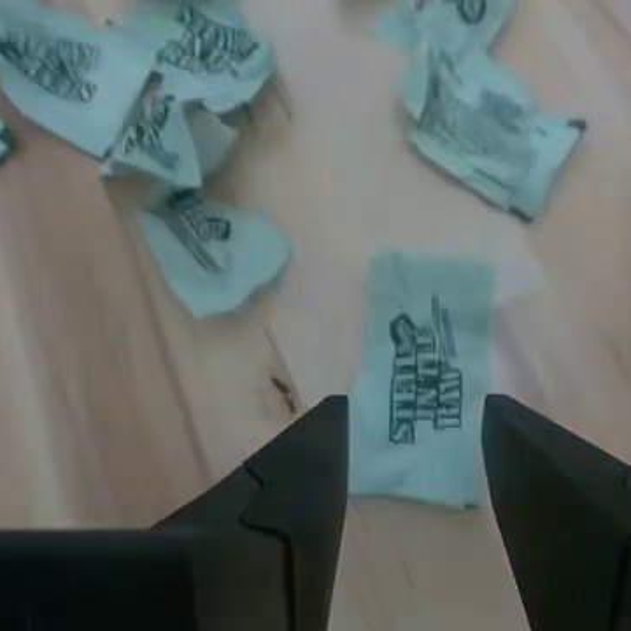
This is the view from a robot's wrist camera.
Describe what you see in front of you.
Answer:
I see several small pale blue-green packets with dark printing, some crumpled or overlapping, on a light wooden surface, with my black gripper jaws in the foreground.
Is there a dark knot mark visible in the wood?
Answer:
Yes, there is.
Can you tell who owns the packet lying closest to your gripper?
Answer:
No, I can't tell who owns it from the photo.
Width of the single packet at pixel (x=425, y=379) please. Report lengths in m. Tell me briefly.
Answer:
About 0.032 metres across.
